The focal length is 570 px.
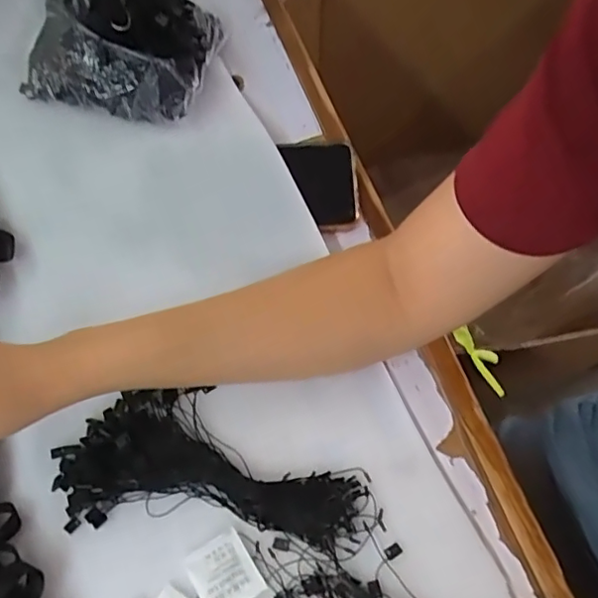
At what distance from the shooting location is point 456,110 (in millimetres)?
1177

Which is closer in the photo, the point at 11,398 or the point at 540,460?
the point at 11,398

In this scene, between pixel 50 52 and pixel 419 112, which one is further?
pixel 419 112

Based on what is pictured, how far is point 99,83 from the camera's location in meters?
0.46

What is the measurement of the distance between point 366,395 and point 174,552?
0.531 feet

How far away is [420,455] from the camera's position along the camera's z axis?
0.38 meters

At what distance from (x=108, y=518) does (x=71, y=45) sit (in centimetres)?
36.0

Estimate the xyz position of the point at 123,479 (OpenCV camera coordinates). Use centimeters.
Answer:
(-11.4, 11.7, 35.6)

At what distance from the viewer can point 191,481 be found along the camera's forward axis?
0.36 meters

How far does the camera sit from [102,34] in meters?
0.44

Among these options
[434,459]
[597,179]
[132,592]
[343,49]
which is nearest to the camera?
[597,179]

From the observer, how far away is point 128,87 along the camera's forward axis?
461mm

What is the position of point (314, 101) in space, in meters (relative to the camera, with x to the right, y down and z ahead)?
(0.012, -0.170, 0.514)

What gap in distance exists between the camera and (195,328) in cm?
33.9

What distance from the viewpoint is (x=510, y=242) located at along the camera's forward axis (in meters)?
0.29

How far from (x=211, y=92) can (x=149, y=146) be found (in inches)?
2.99

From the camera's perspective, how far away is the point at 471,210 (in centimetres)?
29.7

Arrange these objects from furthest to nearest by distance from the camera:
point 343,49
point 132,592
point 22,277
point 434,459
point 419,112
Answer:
point 419,112 → point 343,49 → point 22,277 → point 434,459 → point 132,592

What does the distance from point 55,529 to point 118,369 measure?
126 mm

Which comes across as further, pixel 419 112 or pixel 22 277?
pixel 419 112

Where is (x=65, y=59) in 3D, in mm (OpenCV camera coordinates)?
(-186, -190, 458)

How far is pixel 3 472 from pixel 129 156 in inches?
10.30

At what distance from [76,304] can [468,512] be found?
0.33m
